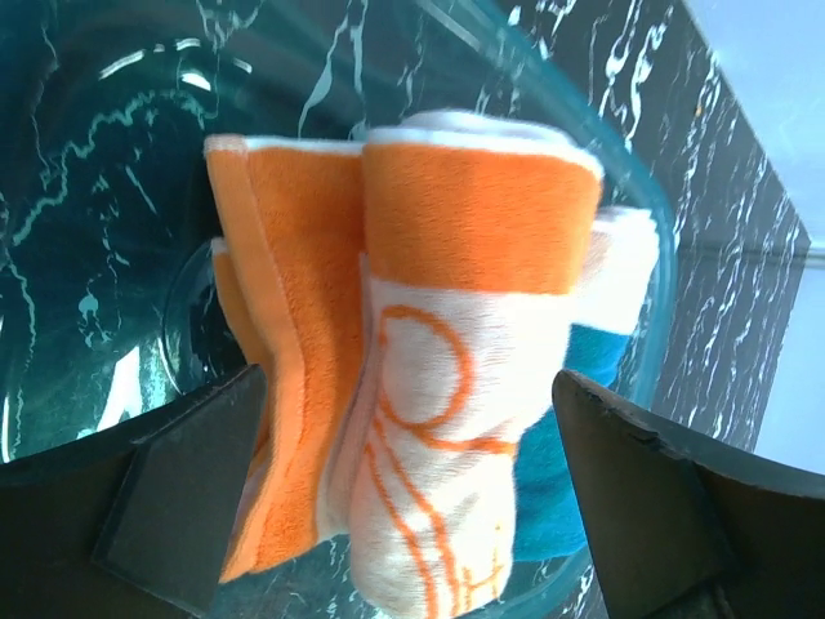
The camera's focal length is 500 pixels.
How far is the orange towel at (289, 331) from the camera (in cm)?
19.2
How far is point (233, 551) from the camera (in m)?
0.178
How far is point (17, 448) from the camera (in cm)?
16.9
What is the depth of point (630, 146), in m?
0.403
